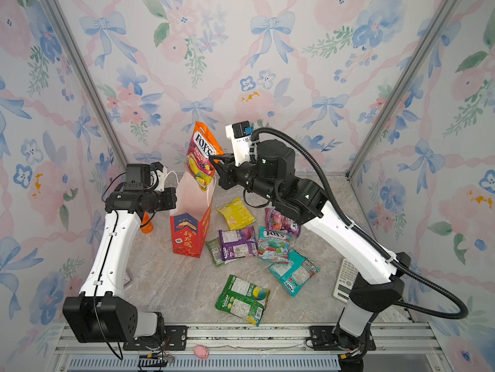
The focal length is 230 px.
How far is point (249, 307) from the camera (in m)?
0.788
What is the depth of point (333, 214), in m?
0.441
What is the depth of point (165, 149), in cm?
114.7
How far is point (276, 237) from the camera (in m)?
0.968
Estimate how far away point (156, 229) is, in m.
1.018
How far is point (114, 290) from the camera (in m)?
0.408
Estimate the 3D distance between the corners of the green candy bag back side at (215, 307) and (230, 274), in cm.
12.9
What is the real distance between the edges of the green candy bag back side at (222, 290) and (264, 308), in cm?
16.1
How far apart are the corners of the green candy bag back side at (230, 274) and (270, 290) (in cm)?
15.6
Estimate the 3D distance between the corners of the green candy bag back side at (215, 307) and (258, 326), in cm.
15.6
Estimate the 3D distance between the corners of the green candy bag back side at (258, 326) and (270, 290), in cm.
12.6
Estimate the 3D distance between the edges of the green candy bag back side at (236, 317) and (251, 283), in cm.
12.3
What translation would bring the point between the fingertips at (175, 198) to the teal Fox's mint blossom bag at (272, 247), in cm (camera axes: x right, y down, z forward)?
35.8, 19.6, 13.4
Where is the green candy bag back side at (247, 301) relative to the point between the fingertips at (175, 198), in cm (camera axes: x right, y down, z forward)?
24.4, 35.5, 0.9
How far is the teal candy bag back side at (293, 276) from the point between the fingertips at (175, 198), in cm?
51.5
